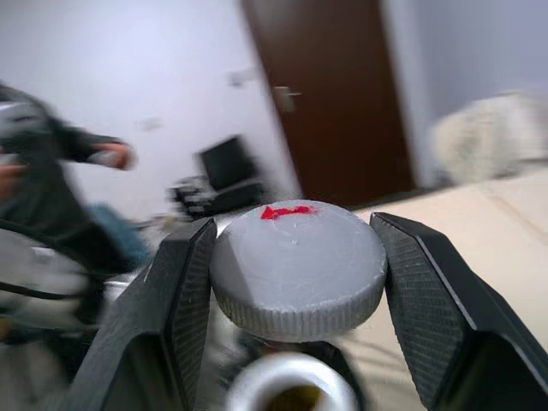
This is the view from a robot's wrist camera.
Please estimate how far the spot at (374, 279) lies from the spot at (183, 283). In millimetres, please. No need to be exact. 44 mm
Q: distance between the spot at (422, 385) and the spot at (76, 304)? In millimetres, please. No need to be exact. 320 mm
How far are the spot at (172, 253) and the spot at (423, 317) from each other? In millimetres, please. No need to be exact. 54 mm
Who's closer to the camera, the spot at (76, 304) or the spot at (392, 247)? the spot at (392, 247)
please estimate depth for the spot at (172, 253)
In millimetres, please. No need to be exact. 73 mm
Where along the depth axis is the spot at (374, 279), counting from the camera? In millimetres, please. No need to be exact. 80 mm
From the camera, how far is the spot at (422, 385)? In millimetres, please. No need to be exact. 70 mm
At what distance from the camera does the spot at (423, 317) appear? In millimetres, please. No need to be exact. 69 mm
